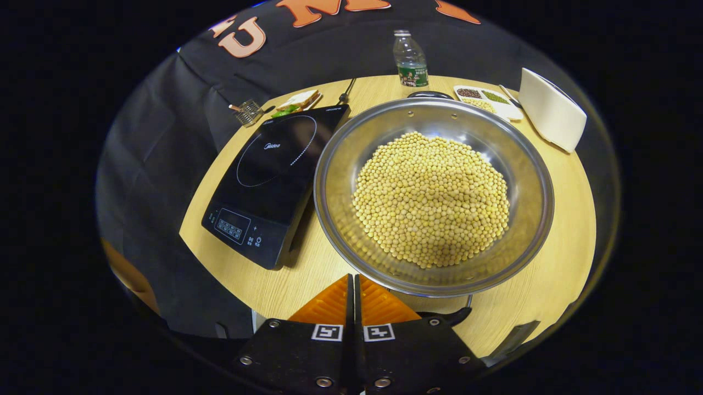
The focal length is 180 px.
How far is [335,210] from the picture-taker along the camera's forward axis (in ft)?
0.627

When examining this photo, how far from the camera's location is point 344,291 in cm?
10.5

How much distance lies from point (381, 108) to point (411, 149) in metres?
0.077

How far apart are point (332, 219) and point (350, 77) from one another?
0.660 meters

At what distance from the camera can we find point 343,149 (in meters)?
0.215

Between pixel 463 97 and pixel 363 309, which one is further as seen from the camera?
pixel 463 97

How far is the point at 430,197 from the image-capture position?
0.193 m

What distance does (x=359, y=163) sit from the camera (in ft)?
0.779

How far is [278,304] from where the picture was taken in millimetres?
201

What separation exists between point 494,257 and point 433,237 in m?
0.074

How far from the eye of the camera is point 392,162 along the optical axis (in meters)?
0.228

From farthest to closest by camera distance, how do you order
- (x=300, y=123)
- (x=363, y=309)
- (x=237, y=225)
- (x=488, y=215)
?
(x=300, y=123)
(x=237, y=225)
(x=488, y=215)
(x=363, y=309)

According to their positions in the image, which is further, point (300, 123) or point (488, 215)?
point (300, 123)

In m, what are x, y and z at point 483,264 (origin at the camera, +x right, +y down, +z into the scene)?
(0.129, 0.070, 0.128)

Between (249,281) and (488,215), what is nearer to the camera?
(488,215)

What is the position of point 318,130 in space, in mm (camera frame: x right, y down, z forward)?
(-57, -138, 274)

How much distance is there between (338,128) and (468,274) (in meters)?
0.293

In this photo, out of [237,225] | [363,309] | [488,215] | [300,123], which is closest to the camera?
[363,309]

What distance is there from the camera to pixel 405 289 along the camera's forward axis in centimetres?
11.8

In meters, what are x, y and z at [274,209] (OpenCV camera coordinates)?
(-0.104, 0.011, 0.219)

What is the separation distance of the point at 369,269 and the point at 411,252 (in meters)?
0.058

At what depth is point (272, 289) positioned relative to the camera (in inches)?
8.47
